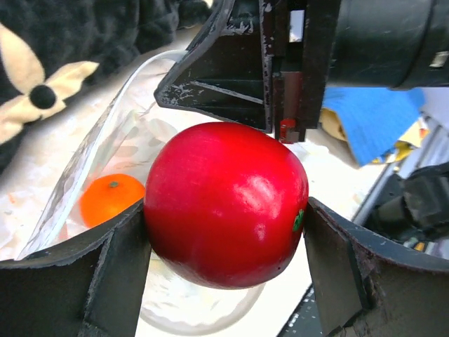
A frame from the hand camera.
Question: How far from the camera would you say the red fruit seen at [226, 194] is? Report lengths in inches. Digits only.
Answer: 4

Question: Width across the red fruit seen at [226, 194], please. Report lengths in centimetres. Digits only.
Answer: 7

